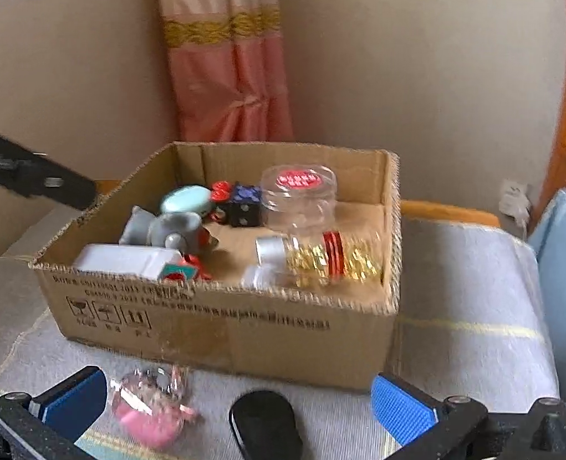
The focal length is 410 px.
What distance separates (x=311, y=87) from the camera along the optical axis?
1.067 metres

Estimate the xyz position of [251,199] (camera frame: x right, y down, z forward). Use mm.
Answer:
(-30, -29, 397)

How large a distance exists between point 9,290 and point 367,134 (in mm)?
962

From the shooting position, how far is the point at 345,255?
297 mm

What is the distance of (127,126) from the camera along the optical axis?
2.417ft

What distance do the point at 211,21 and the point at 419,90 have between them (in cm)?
57.0

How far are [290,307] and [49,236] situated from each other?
0.342 meters

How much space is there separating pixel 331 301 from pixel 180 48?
0.697 m

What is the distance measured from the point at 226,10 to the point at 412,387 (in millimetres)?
749

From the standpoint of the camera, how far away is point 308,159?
43.8cm

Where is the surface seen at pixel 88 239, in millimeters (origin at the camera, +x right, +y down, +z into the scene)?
(-164, 6, 323)

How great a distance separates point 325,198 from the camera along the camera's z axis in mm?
382

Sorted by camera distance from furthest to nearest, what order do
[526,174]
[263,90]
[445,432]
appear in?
[526,174], [263,90], [445,432]

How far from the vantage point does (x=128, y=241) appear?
0.324m

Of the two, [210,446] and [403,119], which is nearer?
[210,446]

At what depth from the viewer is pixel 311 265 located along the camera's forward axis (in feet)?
0.972

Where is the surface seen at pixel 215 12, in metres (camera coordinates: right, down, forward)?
(-0.114, -0.408, 0.685)

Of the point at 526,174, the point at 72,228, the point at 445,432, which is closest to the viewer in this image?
the point at 445,432

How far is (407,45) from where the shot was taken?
945 mm

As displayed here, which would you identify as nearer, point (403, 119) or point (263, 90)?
point (263, 90)

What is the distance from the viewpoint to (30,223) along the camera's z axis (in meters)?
0.519

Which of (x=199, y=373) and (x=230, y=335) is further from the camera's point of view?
(x=199, y=373)

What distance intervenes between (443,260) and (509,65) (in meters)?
0.805
